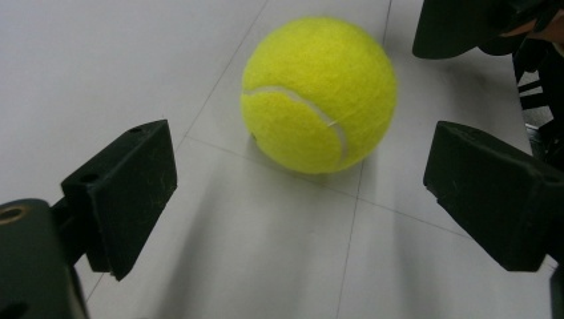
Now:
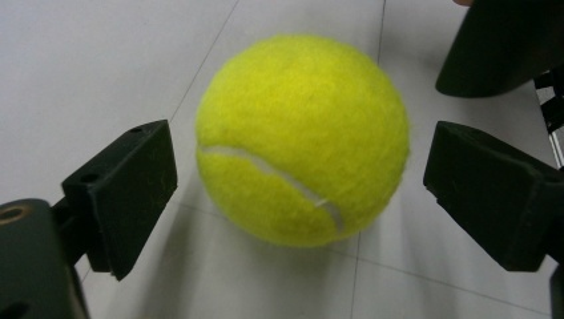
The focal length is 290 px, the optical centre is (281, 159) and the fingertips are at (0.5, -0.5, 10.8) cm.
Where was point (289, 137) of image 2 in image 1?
[312, 76]
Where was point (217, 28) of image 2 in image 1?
[249, 22]
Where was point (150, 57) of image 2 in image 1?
[197, 42]
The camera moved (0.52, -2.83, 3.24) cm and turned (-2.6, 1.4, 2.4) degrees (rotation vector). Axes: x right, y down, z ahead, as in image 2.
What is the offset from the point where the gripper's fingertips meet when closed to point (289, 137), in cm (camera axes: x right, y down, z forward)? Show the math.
Match in image 1: (312, 76)
Lens distortion: small
With the camera's turn undone = (312, 76) rotated by (2.6, -1.4, -2.4) degrees = (301, 61)
Parallax in y = 61 − 137 = -76 px
Pixels from centre = 61 − 159 = -98 px
Depth = (focal length × move down − pixels from centre × move ahead) ÷ parallax = (290 × (-2.83) − (-98) × 3.24) ÷ (-76) = (-820.7 − (-317.52)) ÷ (-76) = -503.18 ÷ (-76) = 6.6 cm
Right of the camera = (x − centre x) × depth ÷ focal length = (289 − 281) × 6.6 ÷ 290 = 0.2 cm
Down from the camera = (y − centre y) × depth ÷ focal length = (137 − 159) × 6.6 ÷ 290 = -0.5 cm
Offset = (right, down, depth) − fingertips = (0.2, -0.5, 6.6) − (0.5, -0.5, 10.8) = (-0.3, 0.0, -4.2) cm
Is that point where the fingertips would close? maybe
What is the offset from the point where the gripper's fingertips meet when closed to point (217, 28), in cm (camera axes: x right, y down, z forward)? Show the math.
Match in image 1: (249, 22)
Lens distortion: small
With the camera's turn undone = (249, 22) rotated by (2.6, -1.4, -2.4) degrees = (235, 7)
Parallax in y = 7 − 28 = -21 px
Pixels from centre = 7 − 159 = -152 px
Depth = (focal length × move down − pixels from centre × move ahead) ÷ parallax = (290 × (-2.83) − (-152) × 3.24) ÷ (-21) = (-820.7 − (-492.48)) ÷ (-21) = -328.22 ÷ (-21) = 15.6 cm
Right of the camera = (x − centre x) × depth ÷ focal length = (217 − 281) × 15.6 ÷ 290 = -3.4 cm
Down from the camera = (y − centre y) × depth ÷ focal length = (28 − 159) × 15.6 ÷ 290 = -7.0 cm
Offset = (right, down, depth) − fingertips = (-3.4, -7.0, 15.6) − (0.5, -0.5, 10.8) = (-3.9, -6.5, 4.8) cm
Is that point where the fingertips would close? no
